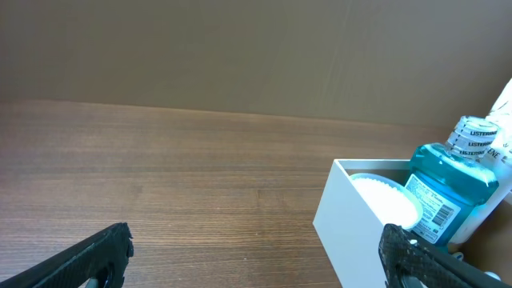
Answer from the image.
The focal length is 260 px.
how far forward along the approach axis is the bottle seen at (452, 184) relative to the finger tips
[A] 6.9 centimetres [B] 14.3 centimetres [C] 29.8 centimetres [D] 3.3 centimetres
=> B
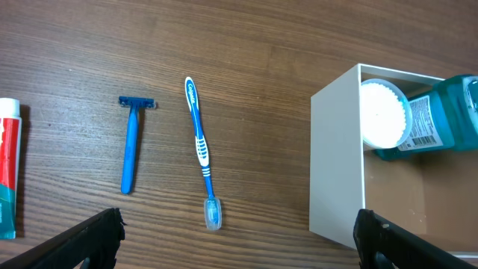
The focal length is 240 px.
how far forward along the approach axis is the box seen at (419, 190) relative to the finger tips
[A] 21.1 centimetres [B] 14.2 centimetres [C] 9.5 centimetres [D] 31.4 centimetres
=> A
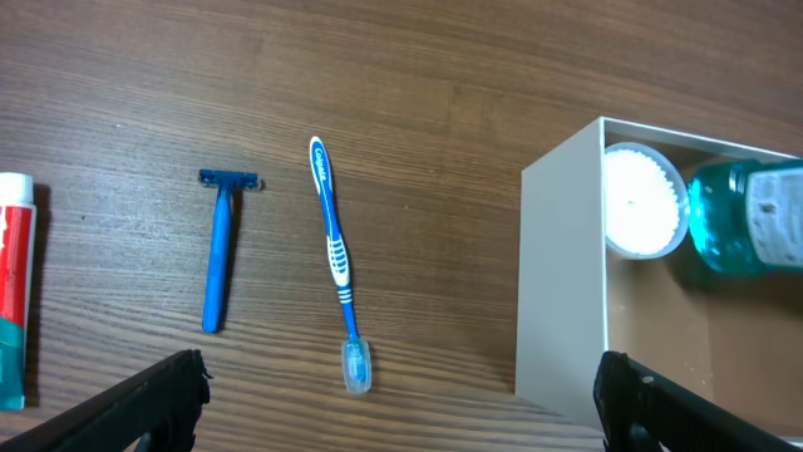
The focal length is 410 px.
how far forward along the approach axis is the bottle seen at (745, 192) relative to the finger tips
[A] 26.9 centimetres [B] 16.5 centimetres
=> B
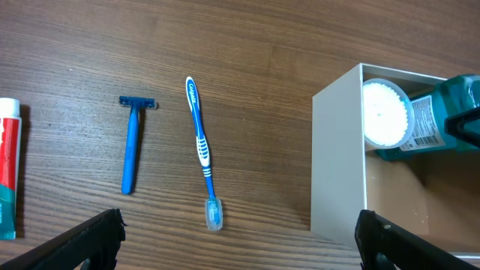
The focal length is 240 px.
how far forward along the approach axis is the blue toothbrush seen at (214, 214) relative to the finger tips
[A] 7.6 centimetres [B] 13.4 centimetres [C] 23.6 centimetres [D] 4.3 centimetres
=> B
